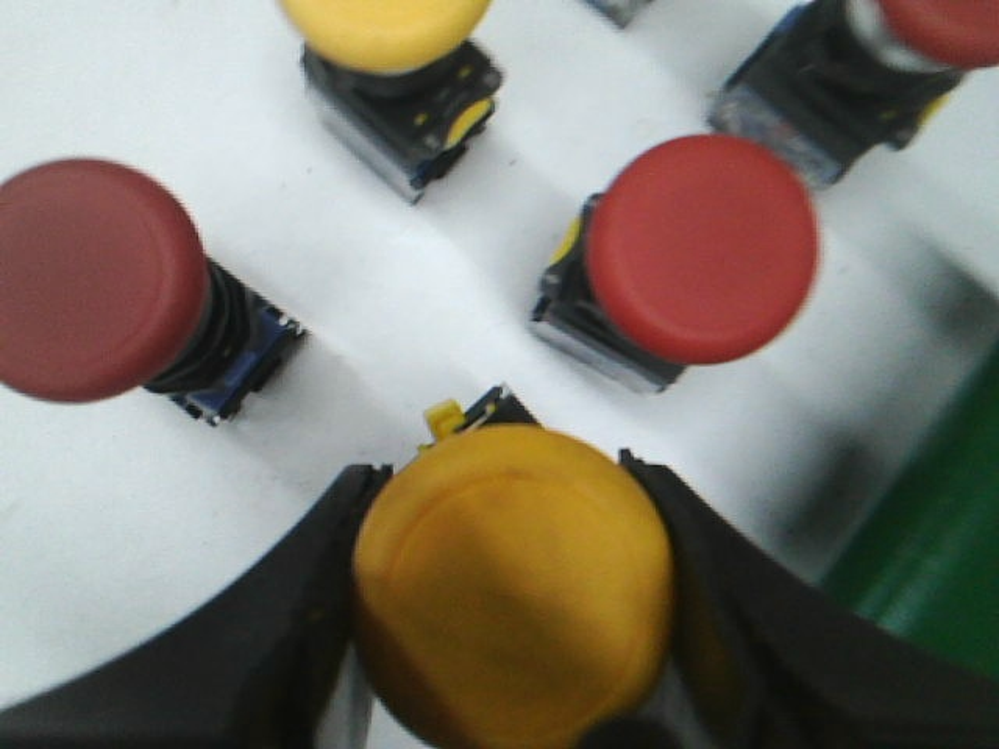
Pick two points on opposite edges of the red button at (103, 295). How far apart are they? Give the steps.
Real size ≈ 3.6 cm
Endpoints: (103, 163), (103, 397)
Size in the image = 397 − 163 = 234 px
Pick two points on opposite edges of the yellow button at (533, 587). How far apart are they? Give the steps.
Real size ≈ 3.9 cm
Endpoints: (356, 587), (673, 587)
Size in the image = 673 − 356 = 317 px
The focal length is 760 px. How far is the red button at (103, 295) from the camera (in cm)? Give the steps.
Depth = focal length × real size / size in the image = 760 × 3.6 / 234 = 11.7 cm
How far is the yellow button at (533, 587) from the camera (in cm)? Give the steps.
Depth = focal length × real size / size in the image = 760 × 3.9 / 317 = 9.4 cm
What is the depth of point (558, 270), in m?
0.16
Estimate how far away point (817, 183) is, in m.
0.19
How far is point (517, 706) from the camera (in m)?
0.09
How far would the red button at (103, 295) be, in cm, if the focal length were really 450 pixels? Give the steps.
Depth = focal length × real size / size in the image = 450 × 3.6 / 234 = 6.9 cm
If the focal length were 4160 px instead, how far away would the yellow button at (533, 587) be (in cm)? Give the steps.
Depth = focal length × real size / size in the image = 4160 × 3.9 / 317 = 51.2 cm
